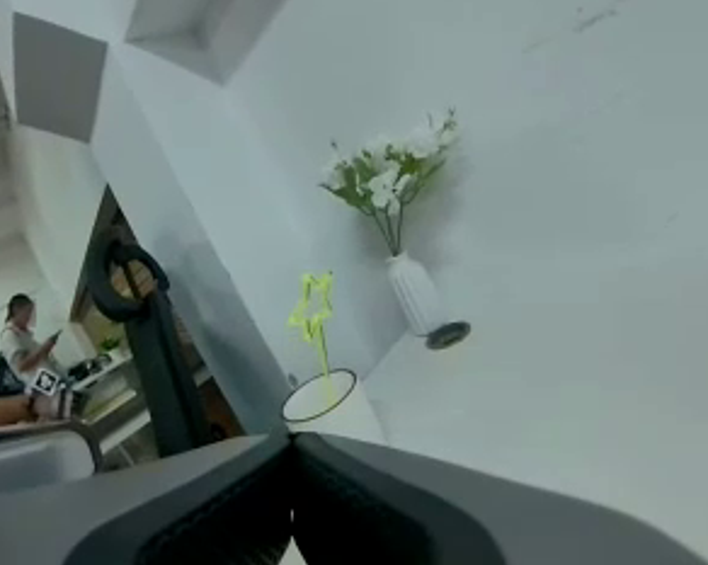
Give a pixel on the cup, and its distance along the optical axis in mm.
(x=321, y=396), 341 mm
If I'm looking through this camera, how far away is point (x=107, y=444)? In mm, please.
approximately 868 mm
